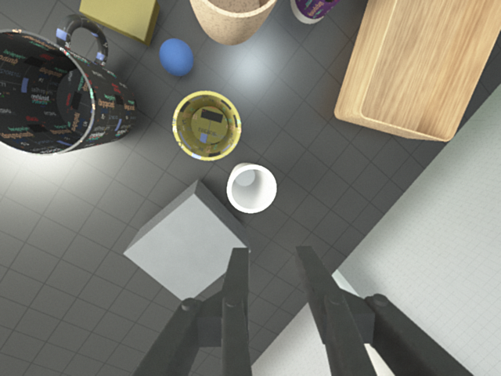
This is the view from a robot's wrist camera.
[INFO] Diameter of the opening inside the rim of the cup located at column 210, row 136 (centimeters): 6.1 cm
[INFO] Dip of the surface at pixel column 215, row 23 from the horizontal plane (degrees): 88°
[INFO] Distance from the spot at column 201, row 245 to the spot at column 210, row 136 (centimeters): 14.8 cm
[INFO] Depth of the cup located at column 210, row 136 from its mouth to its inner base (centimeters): 9.6 cm
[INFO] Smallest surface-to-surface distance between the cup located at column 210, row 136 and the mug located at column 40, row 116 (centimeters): 6.2 cm
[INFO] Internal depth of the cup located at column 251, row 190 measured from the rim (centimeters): 7.4 cm
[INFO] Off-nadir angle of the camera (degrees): 18°
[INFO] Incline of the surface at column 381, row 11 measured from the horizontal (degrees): 90°
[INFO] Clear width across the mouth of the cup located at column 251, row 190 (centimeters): 5.2 cm
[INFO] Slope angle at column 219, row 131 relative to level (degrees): 0°
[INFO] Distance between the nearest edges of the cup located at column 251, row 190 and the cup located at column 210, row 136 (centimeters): 2.6 cm
